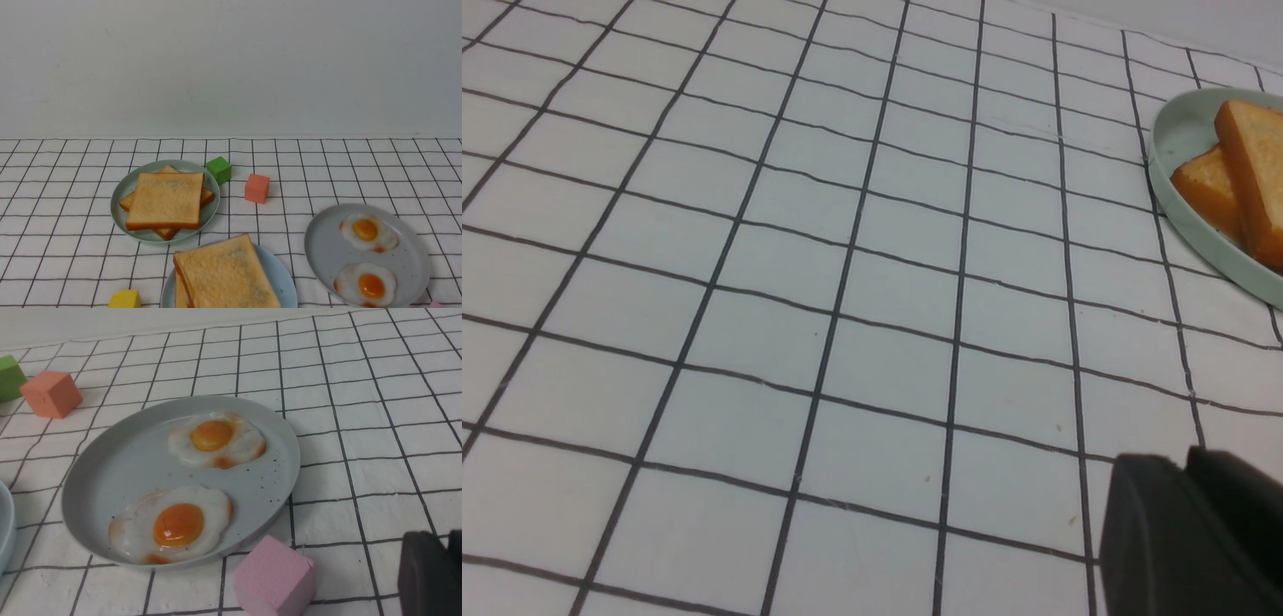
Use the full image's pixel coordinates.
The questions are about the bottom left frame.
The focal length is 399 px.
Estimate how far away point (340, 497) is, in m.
0.299
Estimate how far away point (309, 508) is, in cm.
29.5
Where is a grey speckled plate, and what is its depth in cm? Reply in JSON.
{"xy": [121, 466], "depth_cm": 35.1}
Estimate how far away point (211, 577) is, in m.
0.262
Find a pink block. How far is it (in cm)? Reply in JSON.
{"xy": [275, 577], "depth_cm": 21.1}
